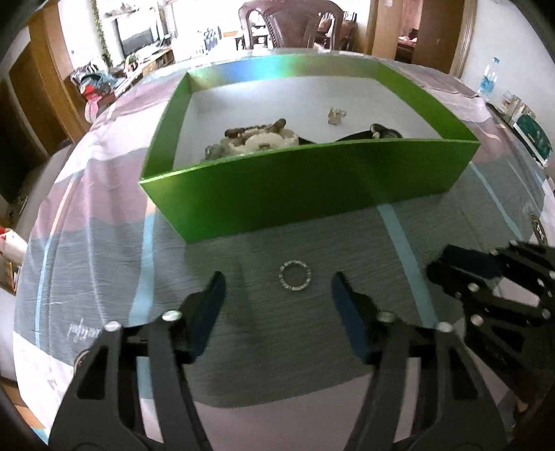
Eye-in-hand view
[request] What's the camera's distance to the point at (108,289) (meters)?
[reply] 0.127
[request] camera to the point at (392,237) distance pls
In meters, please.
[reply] 0.157
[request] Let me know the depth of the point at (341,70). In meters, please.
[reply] 0.240
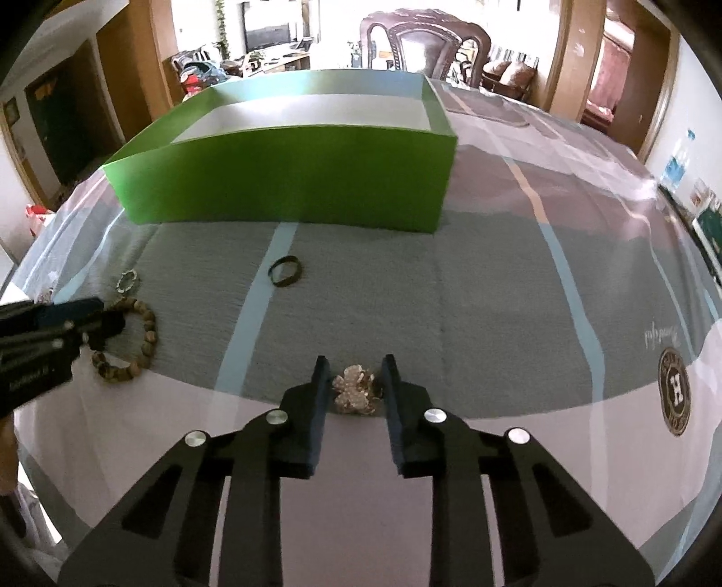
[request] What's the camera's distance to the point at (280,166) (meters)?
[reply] 0.150
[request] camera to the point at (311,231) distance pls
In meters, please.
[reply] 0.185
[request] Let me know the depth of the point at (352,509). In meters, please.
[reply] 0.094
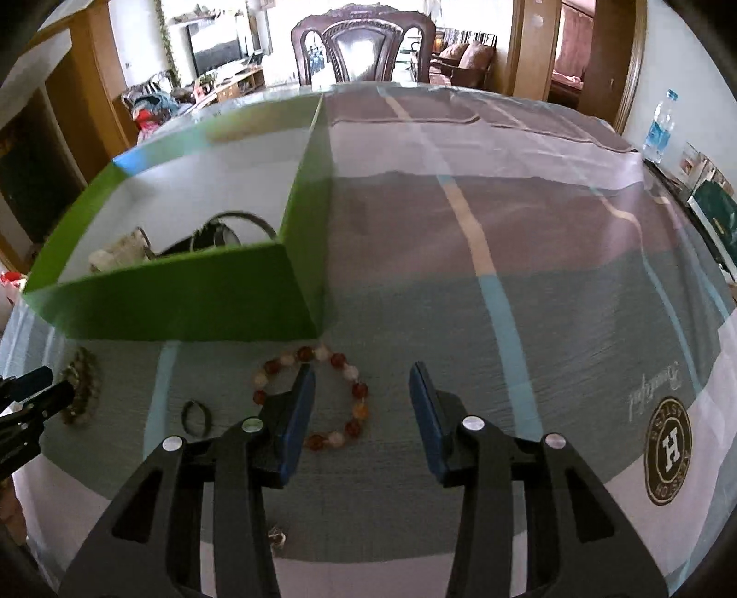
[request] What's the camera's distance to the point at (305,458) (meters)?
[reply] 0.119
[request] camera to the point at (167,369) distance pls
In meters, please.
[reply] 0.145
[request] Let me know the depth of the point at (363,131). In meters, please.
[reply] 0.310
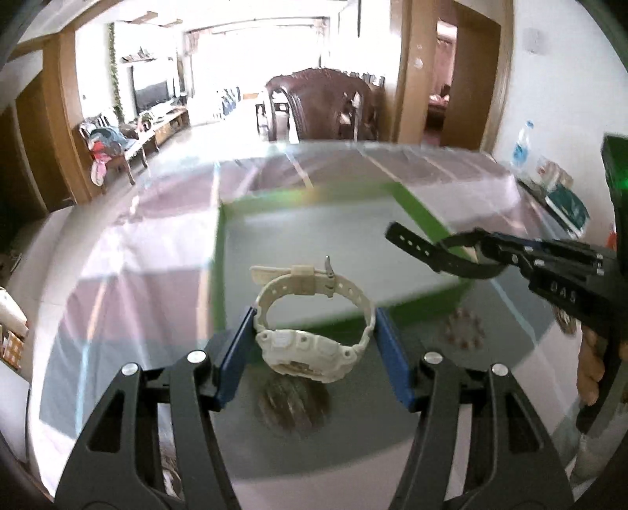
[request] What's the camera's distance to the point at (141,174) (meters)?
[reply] 2.324
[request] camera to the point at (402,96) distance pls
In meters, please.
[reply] 1.824
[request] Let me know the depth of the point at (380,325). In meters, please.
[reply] 0.100
